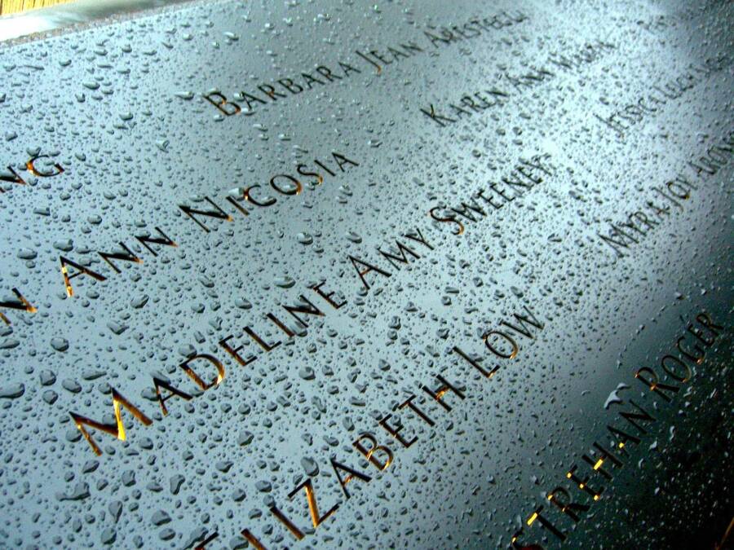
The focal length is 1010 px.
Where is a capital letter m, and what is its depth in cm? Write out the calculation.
Pixel: (109, 427)
Endpoints: (81, 433), (139, 410)
Size in the image = sqrt((139 - 81)^2 + (433 - 410)^2) = 62 px
Actual size: about 3.7 cm
Distance = focal length * actual size / size in the image = 1010 * 3.7 / 62 = 60.3 cm
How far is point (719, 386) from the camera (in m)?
0.746
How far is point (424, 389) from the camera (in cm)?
67.3
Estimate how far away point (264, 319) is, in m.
0.679
